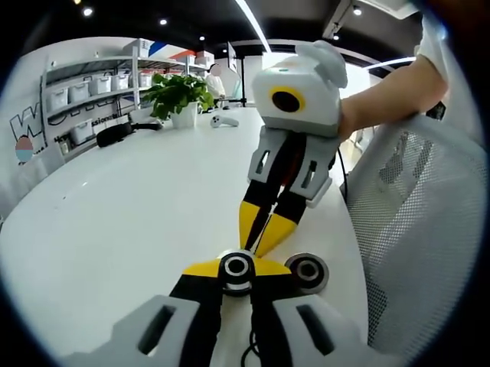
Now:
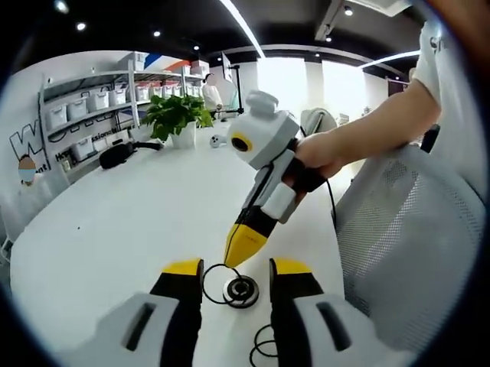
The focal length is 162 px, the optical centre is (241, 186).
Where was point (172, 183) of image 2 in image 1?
[167, 155]
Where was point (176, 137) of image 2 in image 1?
[176, 116]
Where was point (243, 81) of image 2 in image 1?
[247, 72]
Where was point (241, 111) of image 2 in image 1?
[244, 101]
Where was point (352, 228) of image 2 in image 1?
[364, 207]
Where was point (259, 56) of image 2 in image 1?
[265, 51]
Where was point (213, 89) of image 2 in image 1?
[217, 79]
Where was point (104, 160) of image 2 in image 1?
[101, 139]
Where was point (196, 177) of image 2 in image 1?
[193, 150]
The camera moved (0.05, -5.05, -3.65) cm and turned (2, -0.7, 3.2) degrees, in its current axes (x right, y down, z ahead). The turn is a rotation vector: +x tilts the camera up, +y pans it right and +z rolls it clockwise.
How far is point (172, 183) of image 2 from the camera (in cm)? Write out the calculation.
In image 1: (167, 155)
Lens distortion: too large to triangulate
Estimated depth: about 44.5 cm
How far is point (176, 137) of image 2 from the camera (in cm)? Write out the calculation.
In image 1: (176, 116)
Lens distortion: too large to triangulate
Estimated depth: about 74.9 cm
